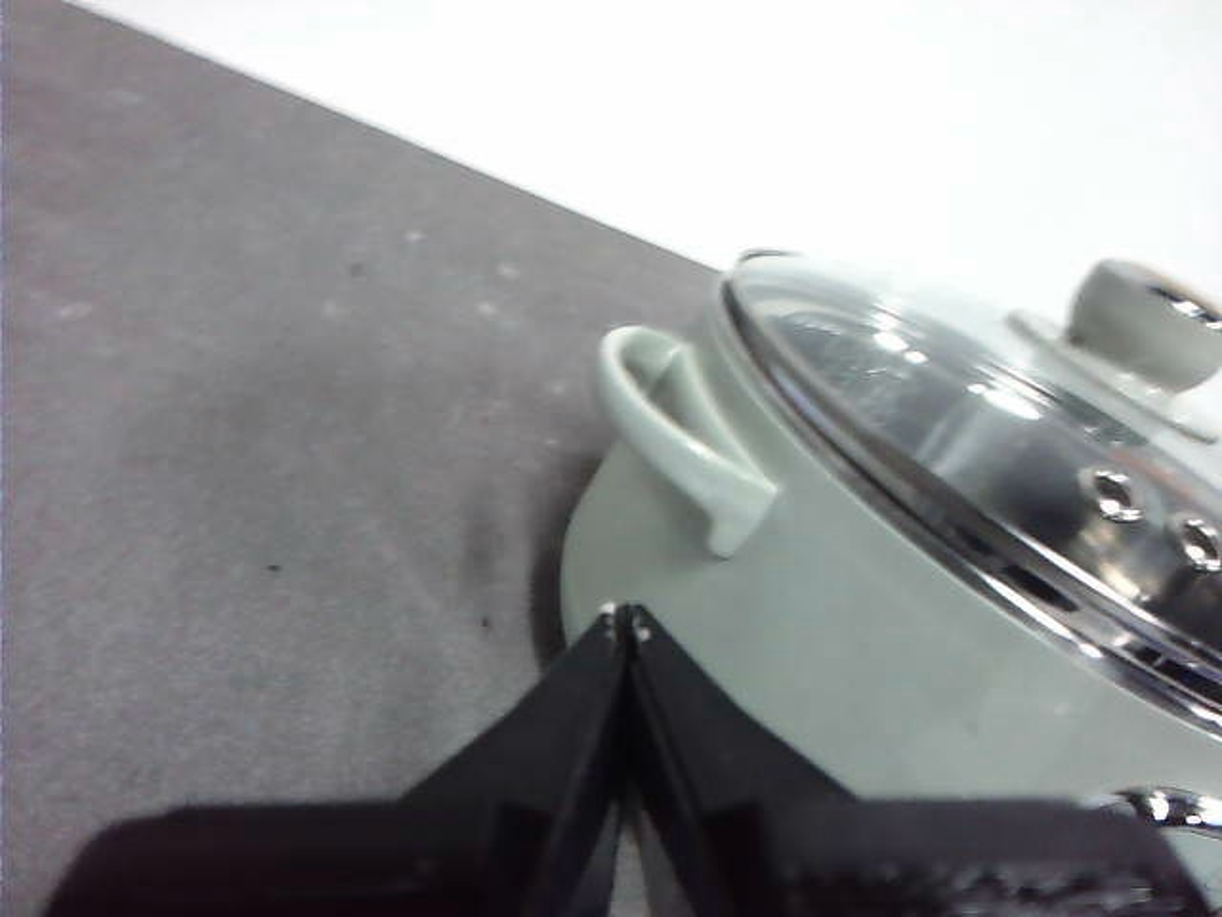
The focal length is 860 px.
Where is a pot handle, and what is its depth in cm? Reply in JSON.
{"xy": [715, 472], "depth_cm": 21.1}
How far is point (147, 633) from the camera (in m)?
0.242
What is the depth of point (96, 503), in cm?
27.0
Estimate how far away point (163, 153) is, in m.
0.484
